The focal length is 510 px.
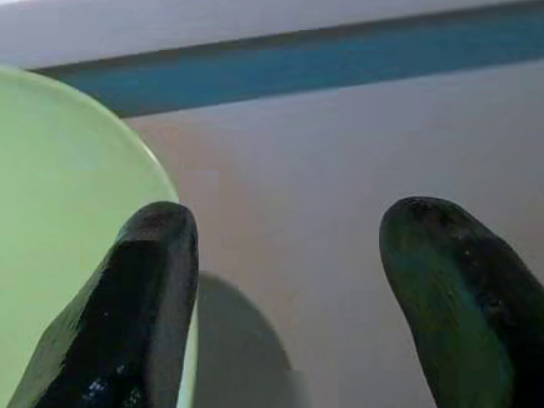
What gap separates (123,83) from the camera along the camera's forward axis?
0.27 m

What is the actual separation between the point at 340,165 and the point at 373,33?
84 mm

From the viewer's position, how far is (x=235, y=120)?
11.37 inches

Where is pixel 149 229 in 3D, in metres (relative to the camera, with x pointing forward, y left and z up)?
(0.086, 0.021, -0.004)

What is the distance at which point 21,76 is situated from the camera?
194mm

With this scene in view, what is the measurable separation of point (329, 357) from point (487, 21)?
0.29 metres

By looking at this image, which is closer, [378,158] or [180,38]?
[180,38]

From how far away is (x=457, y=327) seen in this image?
74mm

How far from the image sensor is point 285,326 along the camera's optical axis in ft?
1.34

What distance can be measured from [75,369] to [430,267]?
5.5 centimetres

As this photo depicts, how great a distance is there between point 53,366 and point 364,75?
0.24m

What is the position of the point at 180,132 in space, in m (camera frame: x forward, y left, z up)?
(0.293, 0.054, 0.042)

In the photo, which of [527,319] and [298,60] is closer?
[527,319]

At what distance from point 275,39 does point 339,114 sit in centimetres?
5.9

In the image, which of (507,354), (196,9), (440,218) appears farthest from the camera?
(196,9)

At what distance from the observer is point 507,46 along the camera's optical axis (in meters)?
0.26

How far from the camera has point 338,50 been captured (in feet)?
0.86

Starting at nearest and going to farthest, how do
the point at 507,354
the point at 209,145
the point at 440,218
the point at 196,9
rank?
1. the point at 507,354
2. the point at 440,218
3. the point at 196,9
4. the point at 209,145

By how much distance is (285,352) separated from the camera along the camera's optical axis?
432mm

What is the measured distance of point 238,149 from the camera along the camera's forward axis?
0.989ft

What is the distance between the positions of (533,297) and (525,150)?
0.890 feet

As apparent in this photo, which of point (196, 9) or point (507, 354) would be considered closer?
point (507, 354)

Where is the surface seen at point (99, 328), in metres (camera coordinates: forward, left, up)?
(0.064, 0.022, -0.016)
